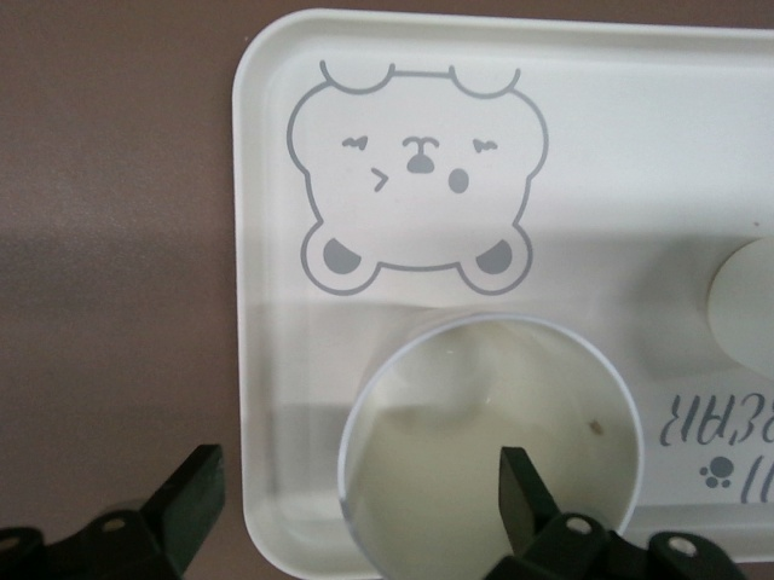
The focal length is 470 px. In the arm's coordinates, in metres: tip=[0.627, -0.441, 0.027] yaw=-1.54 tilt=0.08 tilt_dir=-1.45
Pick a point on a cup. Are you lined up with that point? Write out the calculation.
Cup: pixel (474, 383)
Where the gripper would land: (361, 472)
Offset right in the picture ≈ 0.049 m
Offset up in the picture ≈ 0.022 m
Picture right, in the arm's axes = (cos(yaw), sin(yaw)) = (cos(-1.54), sin(-1.54)) = (0.031, -1.000)
Picture up, in the arm's axes = (-sin(yaw), cos(yaw)) = (1.000, 0.031)
Move = offset right × picture right + offset up × picture up = 0.049 × (0.031, -1.000) + 0.022 × (1.000, 0.031) = (0.024, -0.048) m
Target = tip + move = (0.627, -0.441) + (0.024, -0.048) = (0.651, -0.489) m
Length of the move = √(0.024² + (-0.048)²) = 0.054 m
Lined up (within 0.02 m)? 0.054 ≥ 0.02, so no
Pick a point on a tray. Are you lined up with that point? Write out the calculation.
Tray: pixel (571, 174)
Where the gripper would land: (361, 472)
Offset right in the picture ≈ 0.089 m
Offset up in the picture ≈ 0.107 m
Picture right, in the arm's axes = (cos(yaw), sin(yaw)) = (cos(-1.54), sin(-1.54)) = (0.031, -1.000)
Picture up, in the arm's axes = (-sin(yaw), cos(yaw)) = (1.000, 0.031)
Move = offset right × picture right + offset up × picture up = 0.089 × (0.031, -1.000) + 0.107 × (1.000, 0.031) = (0.110, -0.086) m
Target = tip + move = (0.627, -0.441) + (0.110, -0.086) = (0.737, -0.527) m
Length of the move = √(0.110² + (-0.086)²) = 0.140 m
Lined up (within 0.02 m)? 0.140 ≥ 0.02, so no
